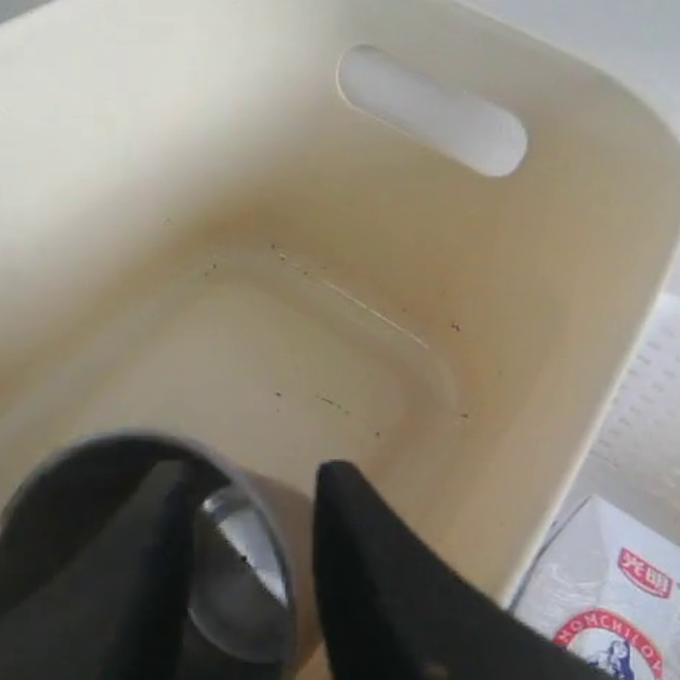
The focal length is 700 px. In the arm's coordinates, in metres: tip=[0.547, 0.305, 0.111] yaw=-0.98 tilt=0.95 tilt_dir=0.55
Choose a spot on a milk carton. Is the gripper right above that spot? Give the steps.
Milk carton: pixel (613, 591)
Spot straight below the gripper: (221, 651)
Error right in the picture ≈ 0.115 m
Error up in the picture ≈ 0.012 m
Picture right, in the arm's axes = (cos(yaw), sin(yaw)) = (cos(-0.98), sin(-0.98)) = (0.557, -0.830)
Picture up, in the arm's axes = (-sin(yaw), cos(yaw)) = (0.830, 0.557)
Move = error right * picture right + error up * picture up = 0.115 * (0.557, -0.830) + 0.012 * (0.830, 0.557) = (0.074, -0.089) m
New position = tip + move = (0.547, 0.305) + (0.074, -0.089) = (0.621, 0.216) m
Length of the move = sqrt(0.074^2 + (-0.089)^2) = 0.116 m
Lined up (within 0.02 m)? 0.116 >= 0.02, so no
